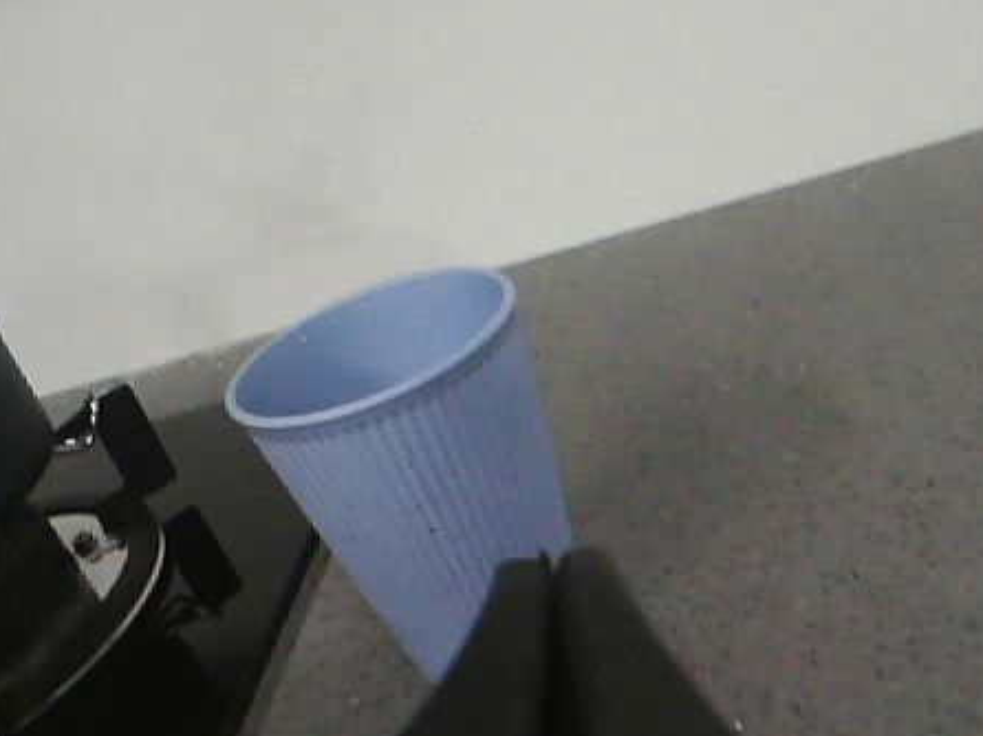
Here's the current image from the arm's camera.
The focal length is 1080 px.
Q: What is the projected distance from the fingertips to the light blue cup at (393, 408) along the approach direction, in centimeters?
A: 13.7 cm.
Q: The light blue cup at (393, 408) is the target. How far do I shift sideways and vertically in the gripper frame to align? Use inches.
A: Left: 1.5 in, then down: 1.4 in.
